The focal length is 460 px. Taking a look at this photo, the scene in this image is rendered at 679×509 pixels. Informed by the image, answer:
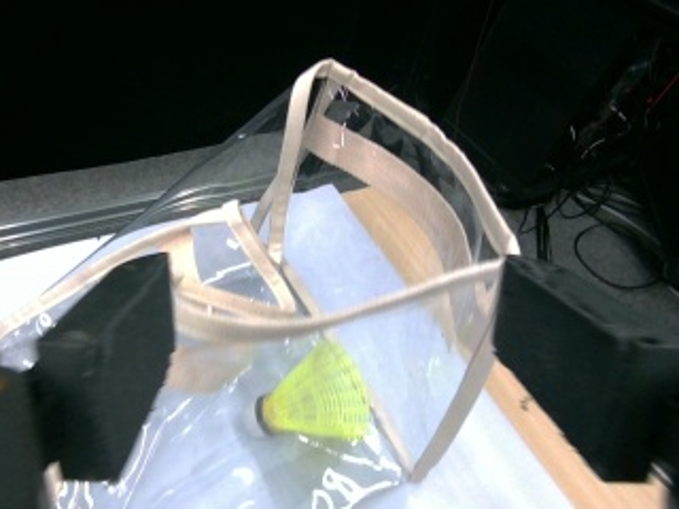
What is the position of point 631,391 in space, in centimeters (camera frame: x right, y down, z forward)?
(4.0, 1.9, 6.8)

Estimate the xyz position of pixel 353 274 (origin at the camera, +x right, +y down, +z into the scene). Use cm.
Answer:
(1.2, 1.9, 43.4)

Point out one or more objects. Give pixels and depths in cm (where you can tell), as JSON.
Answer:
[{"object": "shuttlecock", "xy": [321, 401]}, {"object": "cream handles", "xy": [346, 160], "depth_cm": 30.7}]

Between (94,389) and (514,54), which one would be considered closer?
(94,389)

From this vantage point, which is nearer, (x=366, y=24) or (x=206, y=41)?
(x=206, y=41)

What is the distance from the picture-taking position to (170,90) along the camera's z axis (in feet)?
3.691

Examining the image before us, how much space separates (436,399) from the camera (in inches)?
14.29

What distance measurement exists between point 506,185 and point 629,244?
43.7 centimetres

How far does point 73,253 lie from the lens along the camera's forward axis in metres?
0.376

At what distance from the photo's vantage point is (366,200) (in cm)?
50.5

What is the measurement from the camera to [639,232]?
160.9 centimetres

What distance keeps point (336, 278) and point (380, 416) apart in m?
0.132

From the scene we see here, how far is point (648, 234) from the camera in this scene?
1606 millimetres

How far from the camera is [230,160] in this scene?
0.982ft

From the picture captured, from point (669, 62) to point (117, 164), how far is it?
163.3cm

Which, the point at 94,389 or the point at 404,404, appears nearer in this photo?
the point at 94,389

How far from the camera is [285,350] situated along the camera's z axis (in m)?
0.364

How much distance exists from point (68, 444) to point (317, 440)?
0.284m
